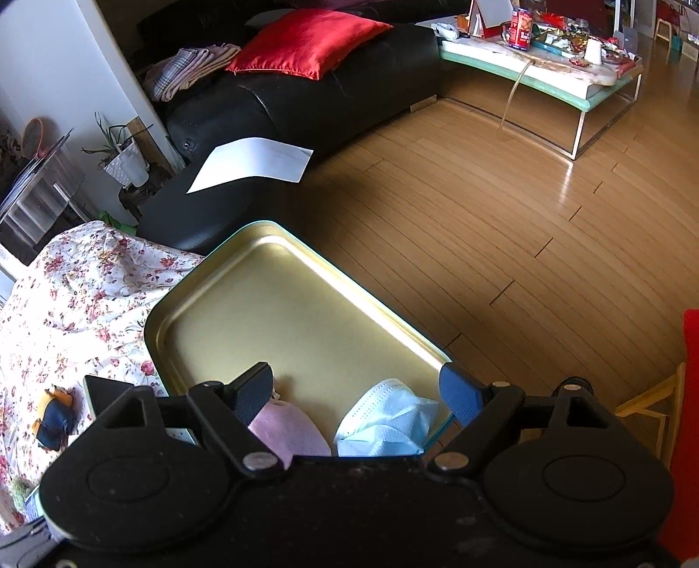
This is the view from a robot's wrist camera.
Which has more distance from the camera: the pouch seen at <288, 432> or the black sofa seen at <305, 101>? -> black sofa
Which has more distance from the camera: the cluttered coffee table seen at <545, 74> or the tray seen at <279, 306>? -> cluttered coffee table
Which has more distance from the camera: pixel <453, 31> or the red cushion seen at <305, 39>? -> pixel <453, 31>
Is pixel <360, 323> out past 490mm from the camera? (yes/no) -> No.
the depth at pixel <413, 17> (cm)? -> 131.9
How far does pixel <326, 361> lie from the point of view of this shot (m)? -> 0.271
